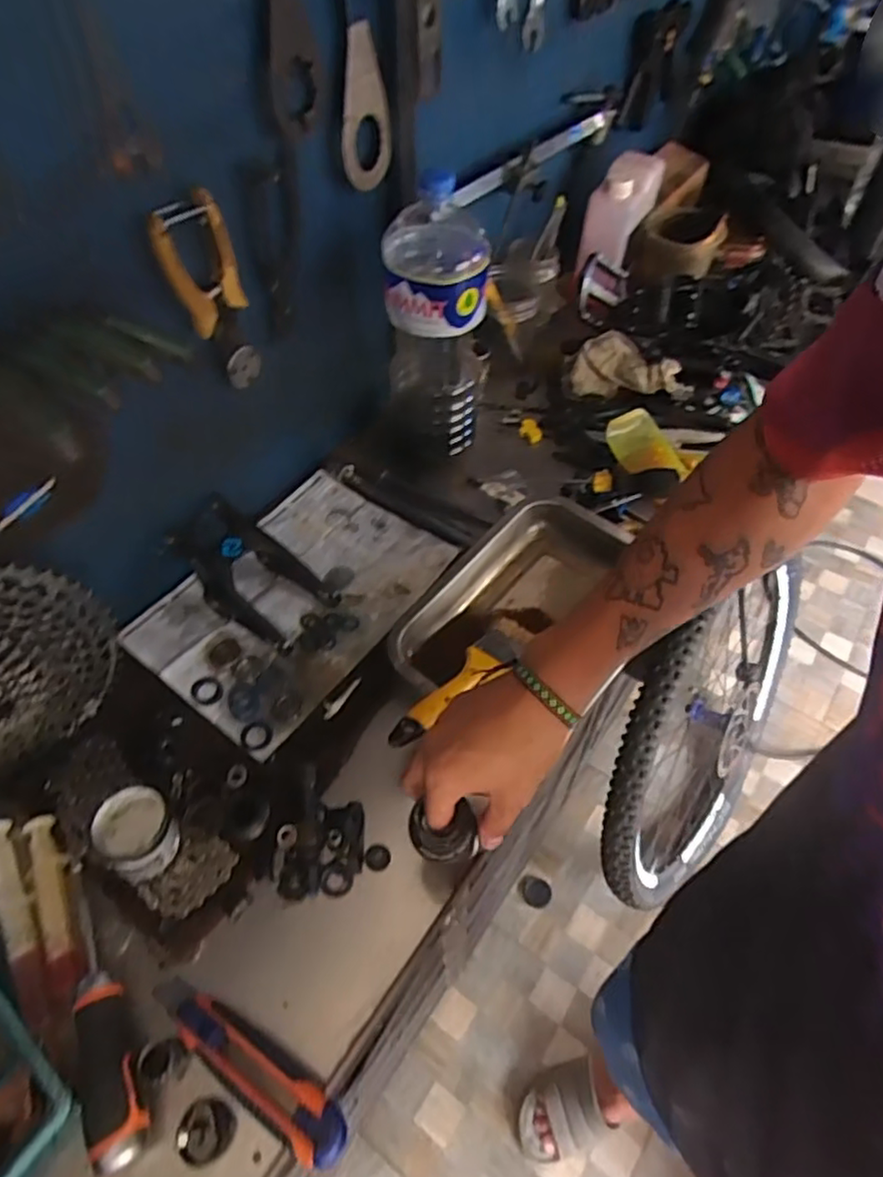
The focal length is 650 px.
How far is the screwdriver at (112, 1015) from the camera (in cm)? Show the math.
Edge pixels: (80, 885), (123, 1170)
Physical size across the line of sight ≈ 20.2 cm
Size in pixels = √((123 - 80)² + (1170 - 885)²) = 288 px
Depth = focal length · physical size / size in pixels = 650 · 20.2 / 288 = 45.6 cm
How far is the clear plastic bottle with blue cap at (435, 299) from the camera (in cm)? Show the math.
Edge pixels: (435, 173), (435, 460)
Physical size across the line of sight ≈ 30.6 cm
Size in pixels = 460 - 173 = 287 px
Depth = focal length · physical size / size in pixels = 650 · 30.6 / 287 = 69.3 cm
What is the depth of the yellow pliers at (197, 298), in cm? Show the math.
Edge pixels: (165, 205), (254, 383)
Physical size across the line of sight ≈ 16.6 cm
Size in pixels = √((254 - 165)² + (383 - 205)²) = 199 px
Depth = focal length · physical size / size in pixels = 650 · 16.6 / 199 = 54.2 cm
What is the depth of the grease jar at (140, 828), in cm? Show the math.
Edge pixels: (134, 785), (134, 883)
Physical size across the line of sight ≈ 7.7 cm
Size in pixels = 883 - 785 = 98 px
Depth = focal length · physical size / size in pixels = 650 · 7.7 / 98 = 51.1 cm
